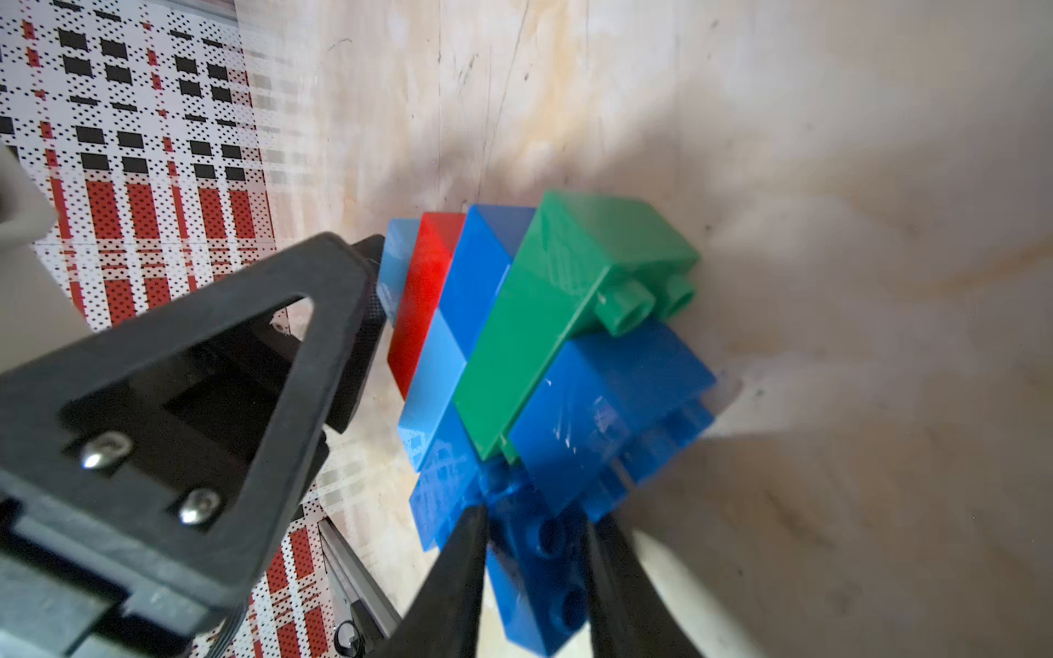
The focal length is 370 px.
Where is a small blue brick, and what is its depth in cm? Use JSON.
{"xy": [612, 407], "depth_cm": 6.5}
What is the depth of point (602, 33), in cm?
8.9
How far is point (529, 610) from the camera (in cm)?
8.0
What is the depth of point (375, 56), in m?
0.191
